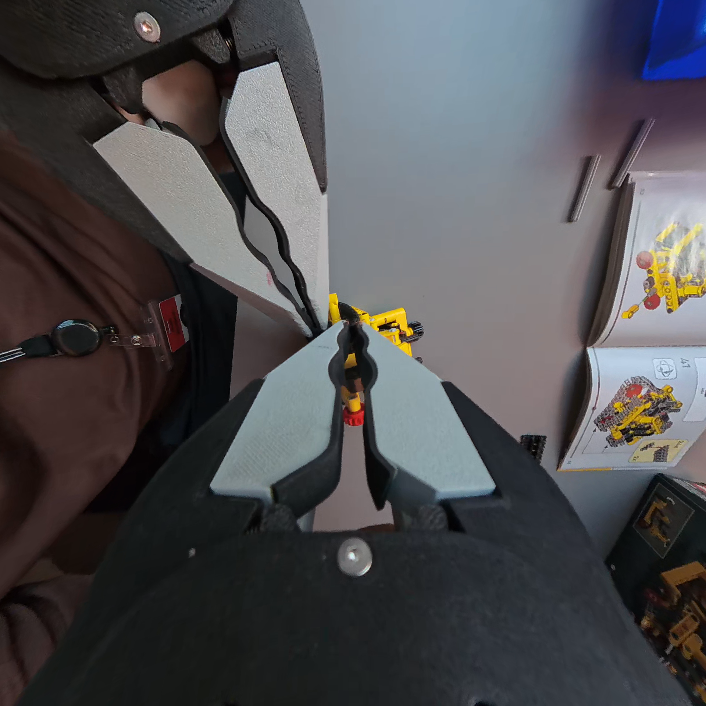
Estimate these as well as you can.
Compute the depth of the point at (64, 248) in camera coordinates. I need it in inches. 9.6 inches.
Compute the depth of the open instruction booklet @ (649, 401) in camera coordinates. I need it in inches. 9.1 inches.
Compute the depth of the point at (676, 445) in camera coordinates. I need it in inches. 9.9 inches.
Compute the depth of the point at (4, 20) in camera coordinates. I need it in inches. 2.8 inches.
Compute the depth of the point at (3, 345) in camera coordinates. I need it in inches. 8.7 inches.
Compute the depth of the point at (496, 414) in camera coordinates. I need it in inches. 10.0 inches.
